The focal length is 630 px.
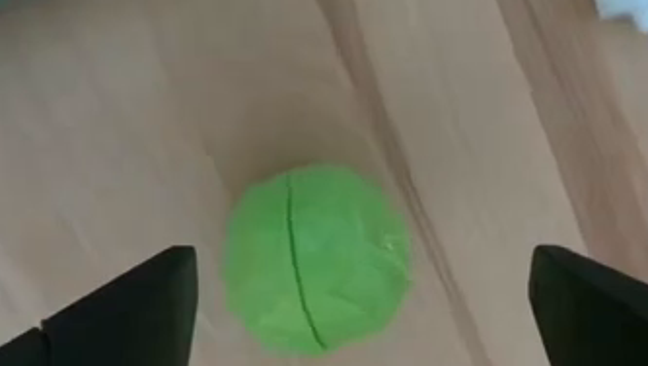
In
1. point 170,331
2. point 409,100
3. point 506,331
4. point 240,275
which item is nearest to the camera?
point 170,331

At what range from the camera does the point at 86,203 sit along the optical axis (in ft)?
0.60

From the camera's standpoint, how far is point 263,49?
0.579 feet

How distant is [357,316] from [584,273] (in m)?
0.07

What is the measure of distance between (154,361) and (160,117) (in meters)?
0.10

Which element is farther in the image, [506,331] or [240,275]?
[506,331]

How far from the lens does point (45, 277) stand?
0.18 metres

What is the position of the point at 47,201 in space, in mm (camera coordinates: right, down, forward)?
(-80, 5, 180)

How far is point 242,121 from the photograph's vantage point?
180mm

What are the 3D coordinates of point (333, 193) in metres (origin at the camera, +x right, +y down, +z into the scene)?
(0.002, 0.003, 0.158)

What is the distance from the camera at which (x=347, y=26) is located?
6.97 inches

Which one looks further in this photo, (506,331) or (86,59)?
(506,331)

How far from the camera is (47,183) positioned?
0.588 ft

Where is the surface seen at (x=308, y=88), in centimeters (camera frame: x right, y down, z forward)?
(-0.5, -2.7, 18.0)

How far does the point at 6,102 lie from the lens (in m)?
0.17

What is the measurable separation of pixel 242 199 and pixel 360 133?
0.133ft

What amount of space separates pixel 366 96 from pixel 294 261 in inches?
2.20

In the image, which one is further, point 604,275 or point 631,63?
point 631,63

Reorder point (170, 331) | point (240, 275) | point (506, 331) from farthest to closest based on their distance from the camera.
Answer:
point (506, 331) > point (240, 275) > point (170, 331)

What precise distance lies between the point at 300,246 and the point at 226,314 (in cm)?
5.3

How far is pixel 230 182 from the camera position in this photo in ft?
0.60

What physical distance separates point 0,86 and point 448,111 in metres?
0.13

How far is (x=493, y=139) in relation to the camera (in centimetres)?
18.9
